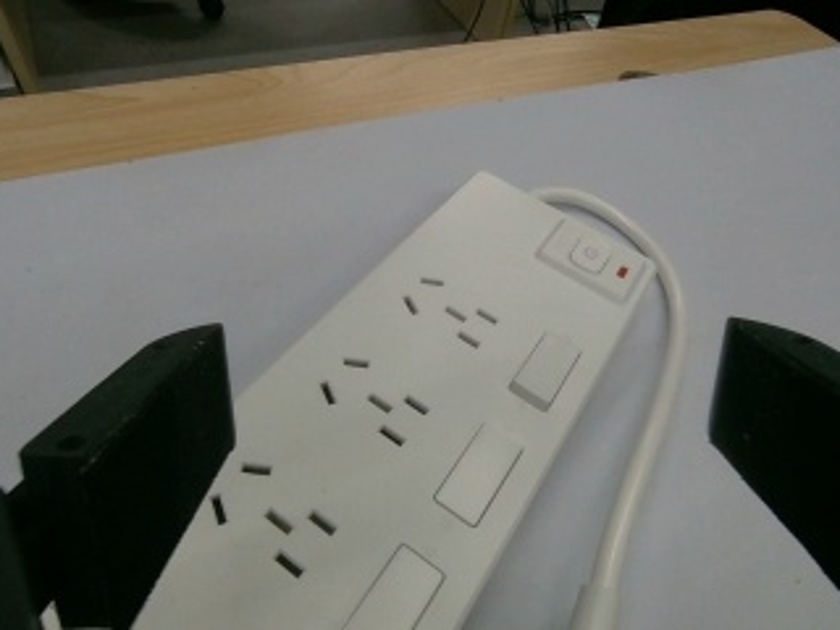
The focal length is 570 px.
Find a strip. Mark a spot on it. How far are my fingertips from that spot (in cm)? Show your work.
Where the fingertips would meet: pixel (461, 353), depth ≈ 11.4 cm
Strip: pixel (421, 423), depth ≈ 17.0 cm
Forward = object depth − fingertip depth = 17.0 − 11.4 = 5.6 cm
Right of the fingertips ≈ -0.7 cm
Down from the fingertips ≈ 2.5 cm
Distance = √(forward² + right² + down²) = √(5.6² + (-0.7)² + 2.5²) = 6.2 cm
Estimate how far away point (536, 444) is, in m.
0.172
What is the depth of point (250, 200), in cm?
25.3
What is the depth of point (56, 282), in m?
0.213
